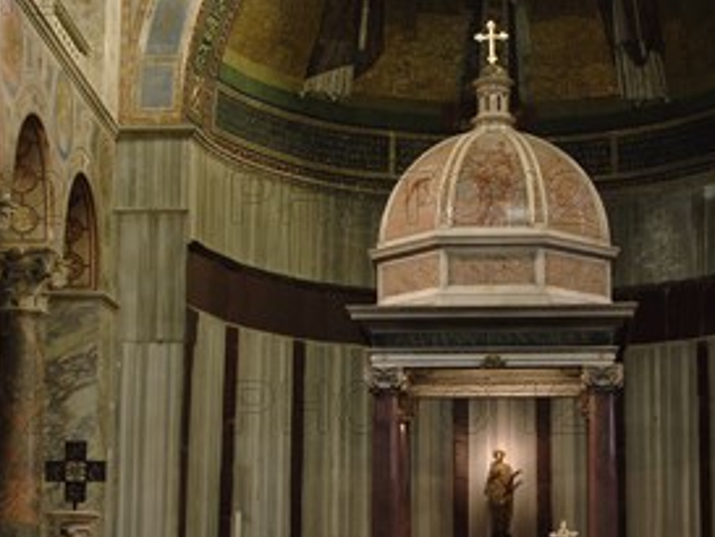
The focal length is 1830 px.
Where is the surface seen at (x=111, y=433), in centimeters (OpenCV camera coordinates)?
(-303, 204, 2290)

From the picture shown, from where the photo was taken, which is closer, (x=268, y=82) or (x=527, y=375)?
(x=527, y=375)

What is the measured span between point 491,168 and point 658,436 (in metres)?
7.40

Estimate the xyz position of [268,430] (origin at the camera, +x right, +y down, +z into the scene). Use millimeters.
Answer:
(-1245, 2281, 25904)

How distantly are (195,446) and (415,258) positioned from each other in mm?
5751

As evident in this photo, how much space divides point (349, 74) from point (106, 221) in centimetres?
579

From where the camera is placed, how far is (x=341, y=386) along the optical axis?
2690 cm

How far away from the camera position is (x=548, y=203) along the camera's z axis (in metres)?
20.3

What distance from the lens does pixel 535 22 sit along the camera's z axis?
28279 mm

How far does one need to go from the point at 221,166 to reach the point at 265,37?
2423 mm

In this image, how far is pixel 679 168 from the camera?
26963mm

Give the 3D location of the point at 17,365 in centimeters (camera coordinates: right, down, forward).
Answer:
(-384, 110, 2107)

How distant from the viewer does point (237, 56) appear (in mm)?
26231

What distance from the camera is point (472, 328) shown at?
19416 mm

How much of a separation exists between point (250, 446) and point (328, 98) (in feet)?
18.0

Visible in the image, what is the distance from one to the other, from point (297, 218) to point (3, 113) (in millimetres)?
8530

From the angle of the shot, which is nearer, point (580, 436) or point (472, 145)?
point (472, 145)

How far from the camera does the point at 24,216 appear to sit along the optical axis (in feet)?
67.9

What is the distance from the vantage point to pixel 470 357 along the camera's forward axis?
19.4 m

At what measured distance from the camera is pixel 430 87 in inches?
1119
